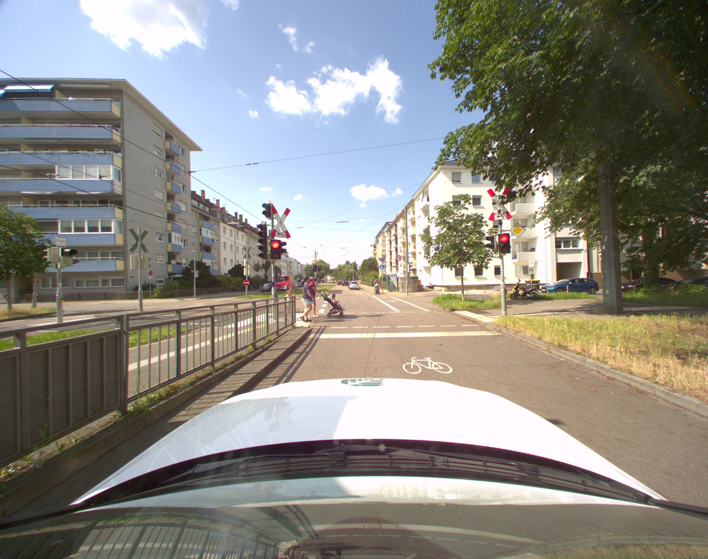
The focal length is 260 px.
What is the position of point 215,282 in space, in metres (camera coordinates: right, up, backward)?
(-21.42, -0.71, -39.56)

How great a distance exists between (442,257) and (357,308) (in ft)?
17.7

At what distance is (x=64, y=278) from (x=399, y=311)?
37209mm

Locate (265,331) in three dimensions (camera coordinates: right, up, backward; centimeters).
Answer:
(-214, -120, -605)

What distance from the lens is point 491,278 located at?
31251 mm

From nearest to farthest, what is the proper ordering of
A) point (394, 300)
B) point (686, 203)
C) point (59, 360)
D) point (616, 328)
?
point (59, 360), point (616, 328), point (686, 203), point (394, 300)

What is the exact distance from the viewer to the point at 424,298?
21.7 meters

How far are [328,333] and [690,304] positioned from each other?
13227mm

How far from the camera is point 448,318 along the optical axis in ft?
32.1

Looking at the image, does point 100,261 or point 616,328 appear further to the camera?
point 100,261

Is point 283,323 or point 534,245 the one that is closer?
point 283,323

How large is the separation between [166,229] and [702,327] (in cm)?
4440

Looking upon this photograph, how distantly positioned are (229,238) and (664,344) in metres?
62.6

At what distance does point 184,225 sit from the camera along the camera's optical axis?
3919 cm

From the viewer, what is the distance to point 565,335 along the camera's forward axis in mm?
5451

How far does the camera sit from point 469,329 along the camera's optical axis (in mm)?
7560

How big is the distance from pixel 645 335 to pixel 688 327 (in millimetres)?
1663

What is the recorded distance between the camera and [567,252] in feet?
93.9

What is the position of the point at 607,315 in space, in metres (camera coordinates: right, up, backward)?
(7.91, -1.19, -8.43)

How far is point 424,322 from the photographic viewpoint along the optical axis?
8963mm

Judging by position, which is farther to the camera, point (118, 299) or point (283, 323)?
point (118, 299)

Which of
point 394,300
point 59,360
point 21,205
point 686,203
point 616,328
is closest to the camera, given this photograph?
point 59,360

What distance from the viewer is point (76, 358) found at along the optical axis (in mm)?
5575
